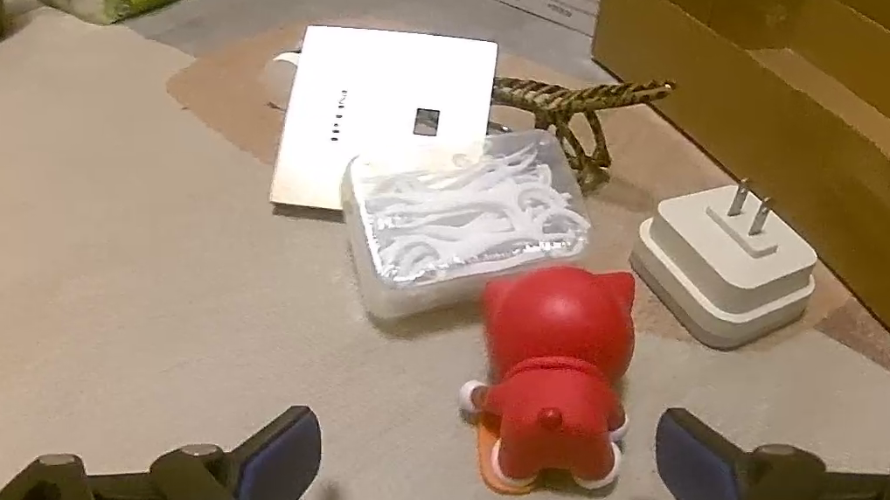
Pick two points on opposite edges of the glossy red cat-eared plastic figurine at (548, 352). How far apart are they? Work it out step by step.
Actual size ≈ 6.2 cm
Opposite edges: (539, 473), (556, 267)
Size in the image = √((556 - 539)² + (473 - 267)²) = 207 px
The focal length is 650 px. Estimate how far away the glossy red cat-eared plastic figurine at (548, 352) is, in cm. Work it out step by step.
Distance = focal length × actual size / size in the image = 650 × 6.2 / 207 = 19.5 cm
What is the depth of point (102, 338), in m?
0.21
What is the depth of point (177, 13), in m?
0.43
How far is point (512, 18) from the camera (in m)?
0.47
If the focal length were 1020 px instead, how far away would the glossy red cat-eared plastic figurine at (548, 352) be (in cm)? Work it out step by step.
Distance = focal length × actual size / size in the image = 1020 × 6.2 / 207 = 30.6 cm
